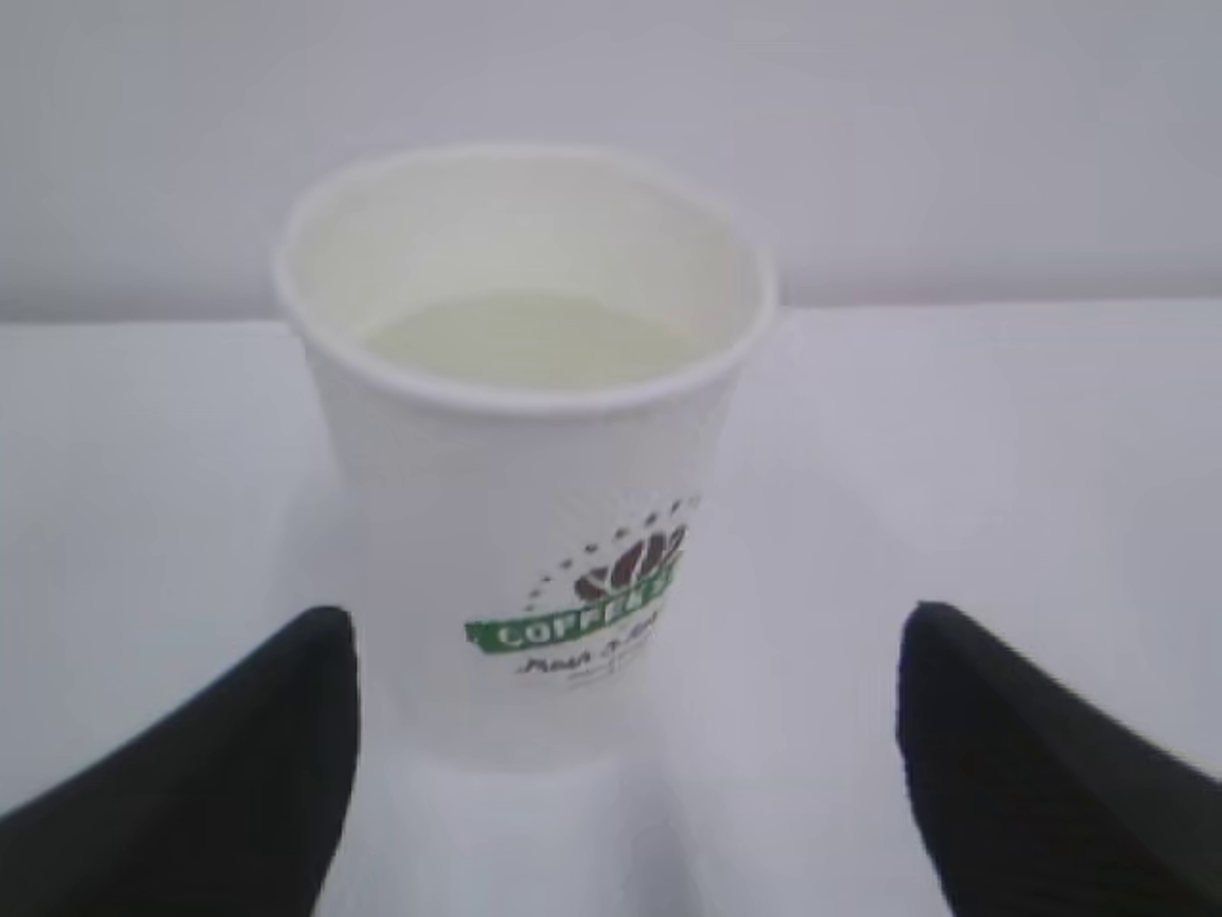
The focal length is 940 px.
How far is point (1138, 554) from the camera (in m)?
0.28
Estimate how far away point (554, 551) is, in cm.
15.6
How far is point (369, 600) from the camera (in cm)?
24.9
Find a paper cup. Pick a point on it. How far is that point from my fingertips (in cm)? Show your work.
Where the fingertips would meet: pixel (628, 675), depth ≈ 12.0 cm
Paper cup: pixel (527, 514), depth ≈ 14.8 cm
Forward = object depth - fingertip depth = 14.8 - 12.0 = 2.8 cm
Right of the fingertips ≈ -1.5 cm
Down from the fingertips ≈ -1.8 cm
Total distance = √(forward² + right² + down²) = √(2.8² + (-1.5)² + (-1.8)²) = 3.7 cm
